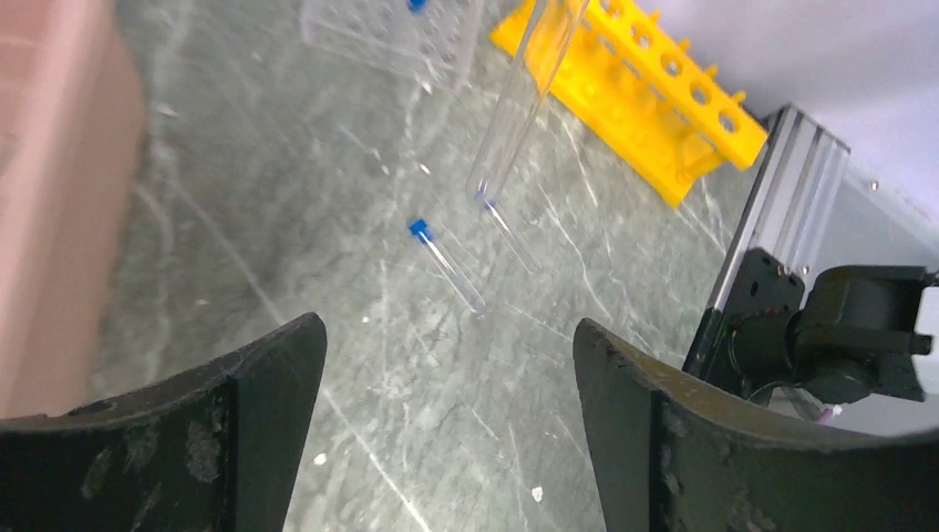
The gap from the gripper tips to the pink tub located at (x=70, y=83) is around 7 in.
